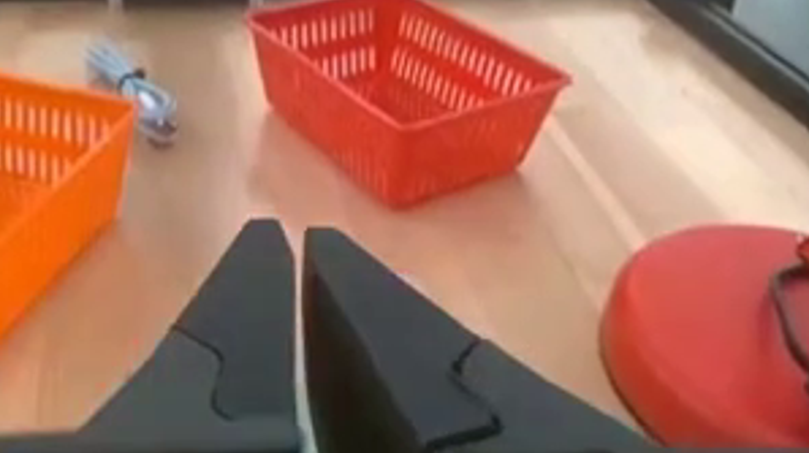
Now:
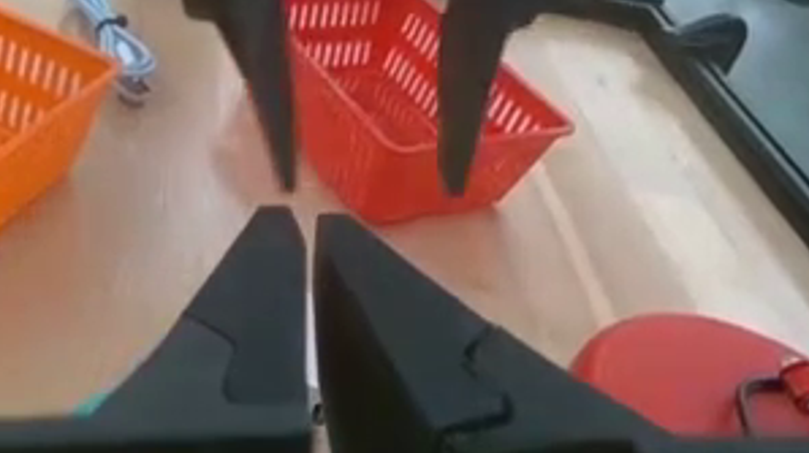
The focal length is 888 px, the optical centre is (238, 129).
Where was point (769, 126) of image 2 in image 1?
[776, 47]
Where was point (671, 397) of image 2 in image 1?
[708, 300]
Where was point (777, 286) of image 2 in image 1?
[808, 190]
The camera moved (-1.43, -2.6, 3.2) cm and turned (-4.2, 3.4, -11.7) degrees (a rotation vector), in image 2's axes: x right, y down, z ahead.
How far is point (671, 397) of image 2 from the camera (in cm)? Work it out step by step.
Same point in image 1: (708, 300)
Lens distortion: small
With the camera's turn undone = (708, 300) rotated by (4.2, -3.4, 11.7) degrees = (601, 312)
Disparity in y = 312 - 397 = -85 px
Pixels from centre = 312 - 129 = 183 px
Depth = (focal length * move down - pixels from centre * move ahead) / disparity = (888 * (-2.6) - 183 * 3.2) / (-85) = (-2308.8 - 585.6) / (-85) = -2894.4 / (-85) = 34.1 cm
